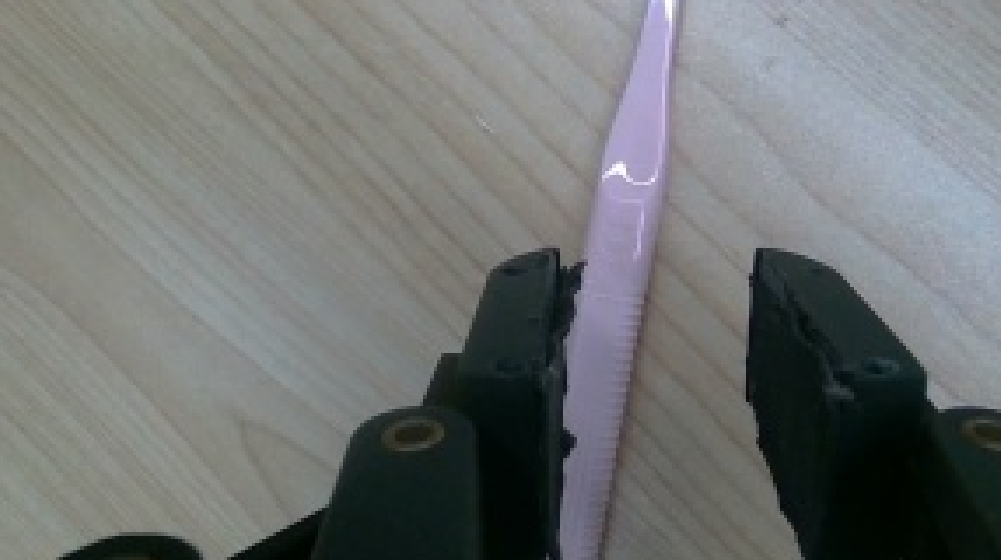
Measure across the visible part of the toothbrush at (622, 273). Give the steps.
Actual size ~ 1.2 cm
Endpoints: (587, 267), (649, 278)
Size in pixels = sqrt((649 - 587)**2 + (278 - 267)**2) = 63 px
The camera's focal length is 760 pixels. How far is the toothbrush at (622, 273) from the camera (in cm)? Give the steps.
Depth = focal length * actual size / size in pixels = 760 * 1.2 / 63 = 14.5 cm
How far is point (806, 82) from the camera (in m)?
0.138
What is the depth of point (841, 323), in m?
0.084
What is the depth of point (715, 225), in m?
0.141
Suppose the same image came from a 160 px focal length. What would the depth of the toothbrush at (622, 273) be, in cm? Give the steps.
Depth = focal length * actual size / size in pixels = 160 * 1.2 / 63 = 3.0 cm
